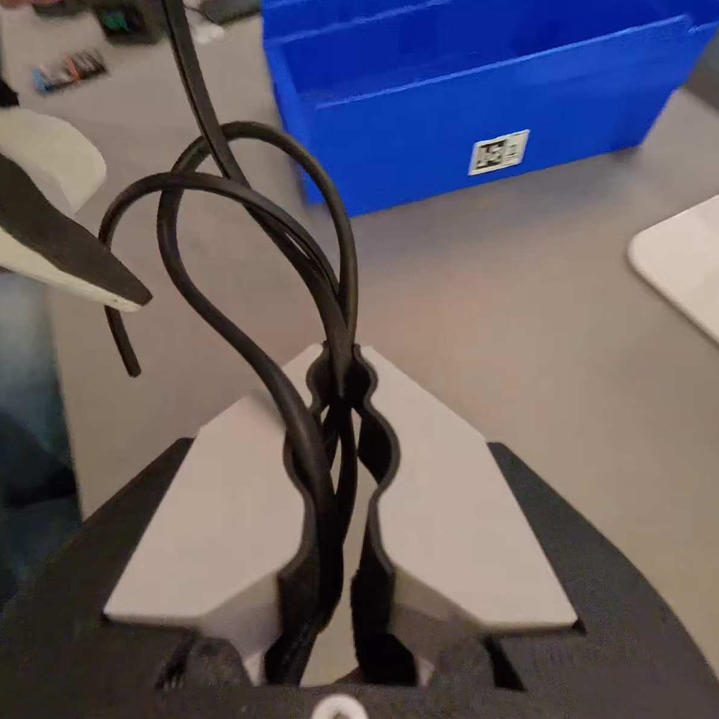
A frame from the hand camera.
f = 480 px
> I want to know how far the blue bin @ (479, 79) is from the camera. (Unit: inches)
13.0 inches
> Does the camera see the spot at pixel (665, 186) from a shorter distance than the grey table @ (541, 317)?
No
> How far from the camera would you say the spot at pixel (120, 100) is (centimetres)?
53.2 centimetres
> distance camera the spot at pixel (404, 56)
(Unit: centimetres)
50.3 centimetres
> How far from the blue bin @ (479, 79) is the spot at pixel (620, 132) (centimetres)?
15.2 centimetres
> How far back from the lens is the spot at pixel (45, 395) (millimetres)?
384 millimetres
